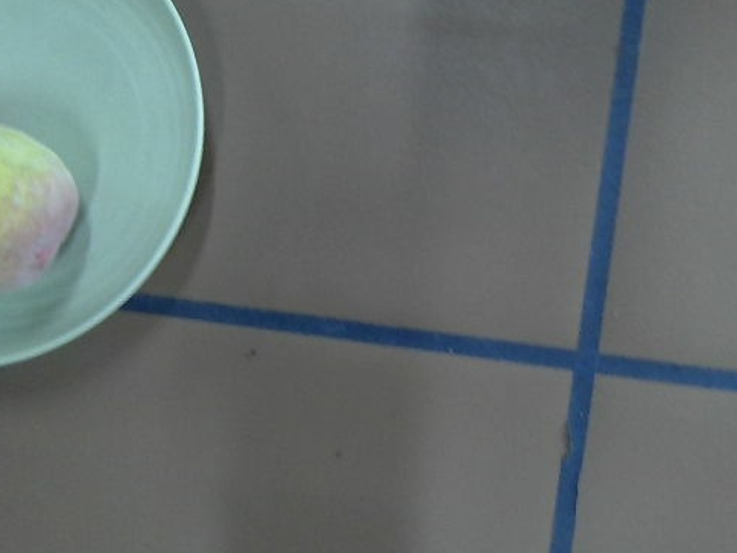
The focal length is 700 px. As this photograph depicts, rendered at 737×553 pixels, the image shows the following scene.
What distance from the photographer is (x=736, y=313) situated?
32.4 cm

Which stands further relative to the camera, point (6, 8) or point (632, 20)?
point (6, 8)

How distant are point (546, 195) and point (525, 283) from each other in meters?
0.04

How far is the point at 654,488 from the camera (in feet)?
1.06

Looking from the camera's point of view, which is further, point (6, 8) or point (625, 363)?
point (6, 8)

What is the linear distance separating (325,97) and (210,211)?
8.1 centimetres

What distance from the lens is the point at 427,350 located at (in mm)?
338

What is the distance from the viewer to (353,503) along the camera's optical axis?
337mm

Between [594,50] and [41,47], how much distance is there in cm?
27.6

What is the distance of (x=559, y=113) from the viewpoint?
0.34m

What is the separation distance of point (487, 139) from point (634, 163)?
72 mm

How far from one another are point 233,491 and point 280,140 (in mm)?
174

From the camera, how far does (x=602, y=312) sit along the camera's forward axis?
0.33 metres

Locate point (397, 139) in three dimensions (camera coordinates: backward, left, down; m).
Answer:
(-0.348, -0.014, -0.068)

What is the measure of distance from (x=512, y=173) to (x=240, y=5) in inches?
6.36

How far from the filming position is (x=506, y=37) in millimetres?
345

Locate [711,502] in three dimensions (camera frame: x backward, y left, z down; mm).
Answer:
(-319, -160, 105)

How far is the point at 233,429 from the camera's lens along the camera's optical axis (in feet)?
1.13

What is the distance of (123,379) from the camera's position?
353 millimetres

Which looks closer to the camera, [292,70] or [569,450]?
[569,450]

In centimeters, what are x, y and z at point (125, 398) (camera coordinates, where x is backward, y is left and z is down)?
(-35.3, 12.0, 6.1)
